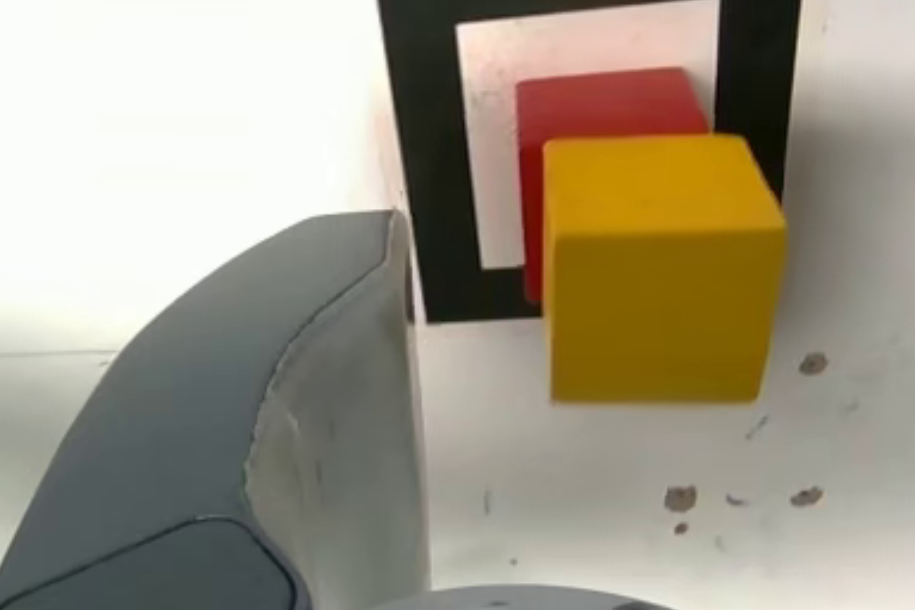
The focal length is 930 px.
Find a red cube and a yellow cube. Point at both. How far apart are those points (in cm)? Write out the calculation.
Red cube: pixel (618, 103), depth: about 21.2 cm
Yellow cube: pixel (665, 227), depth: about 16.2 cm
Gap in the image plane: about 3.3 cm
Depth gap = 21.2 - 16.2 = 5.0 cm
Straight-line distance = sqrt(gap in the image plane^2 + depth gap^2) = sqrt(3.3^2 + 5.0^2) = 6.0 cm
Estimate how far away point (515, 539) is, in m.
0.33
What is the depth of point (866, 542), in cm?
31.1
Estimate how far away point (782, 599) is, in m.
0.33
